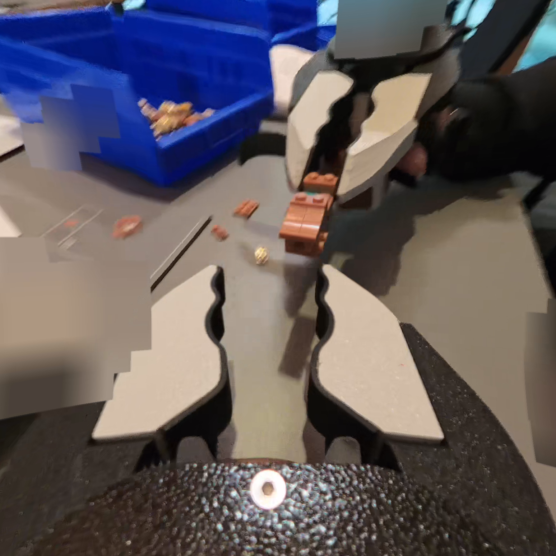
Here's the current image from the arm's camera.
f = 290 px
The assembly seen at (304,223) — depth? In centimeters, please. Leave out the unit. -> 12.4
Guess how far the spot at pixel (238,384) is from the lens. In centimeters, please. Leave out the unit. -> 17.5
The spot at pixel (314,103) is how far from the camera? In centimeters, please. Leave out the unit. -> 17.4
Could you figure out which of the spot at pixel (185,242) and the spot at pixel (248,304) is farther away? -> spot at pixel (185,242)
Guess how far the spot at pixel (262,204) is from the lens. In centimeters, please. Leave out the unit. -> 30.2
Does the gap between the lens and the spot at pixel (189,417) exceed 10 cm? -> No.
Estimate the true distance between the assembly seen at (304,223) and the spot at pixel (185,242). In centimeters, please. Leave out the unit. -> 15.8
